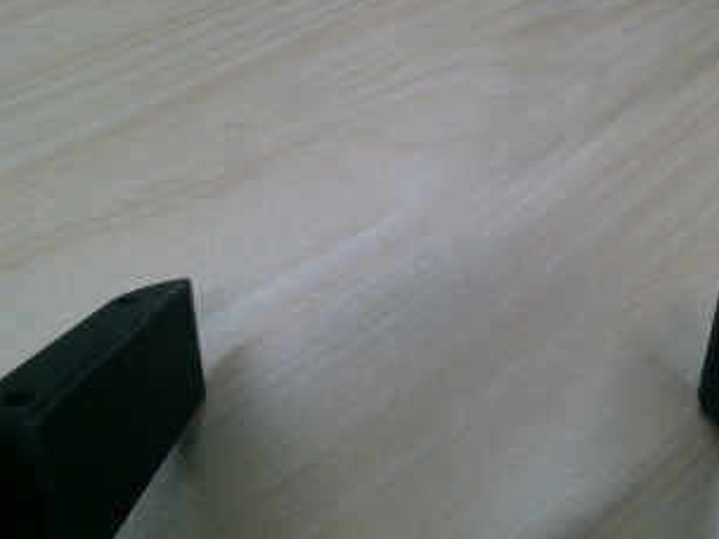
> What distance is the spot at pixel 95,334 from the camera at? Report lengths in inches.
2.7
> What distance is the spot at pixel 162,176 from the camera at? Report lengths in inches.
5.0
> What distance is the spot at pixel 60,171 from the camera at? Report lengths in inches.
5.2
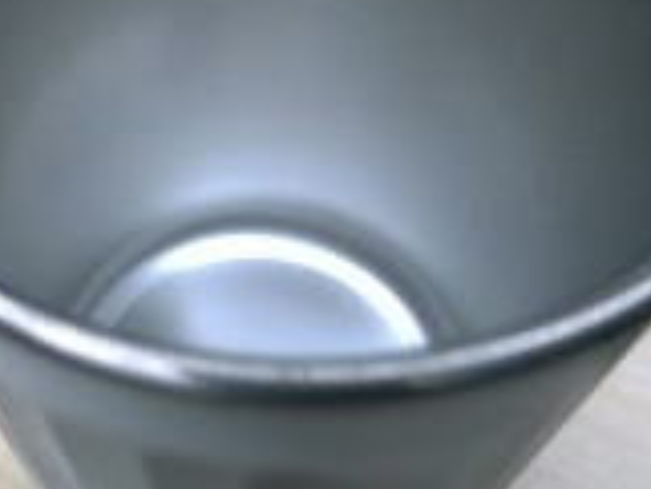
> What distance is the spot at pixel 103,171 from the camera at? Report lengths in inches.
5.3
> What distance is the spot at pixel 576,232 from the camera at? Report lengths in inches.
4.6
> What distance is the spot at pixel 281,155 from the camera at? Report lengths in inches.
5.7
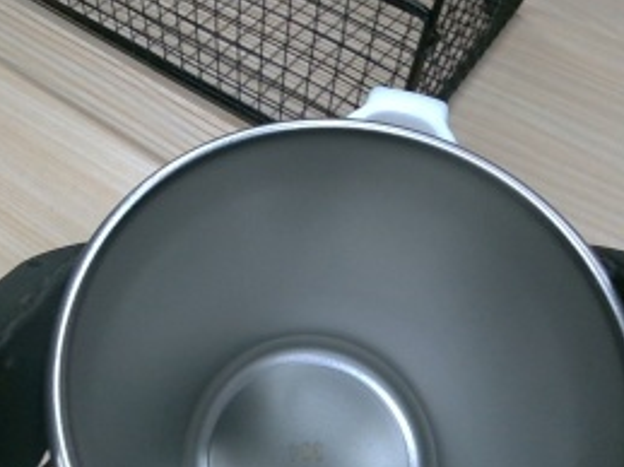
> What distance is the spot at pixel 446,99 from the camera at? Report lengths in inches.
11.9
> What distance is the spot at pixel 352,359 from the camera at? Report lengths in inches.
4.1
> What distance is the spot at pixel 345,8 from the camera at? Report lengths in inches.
13.7
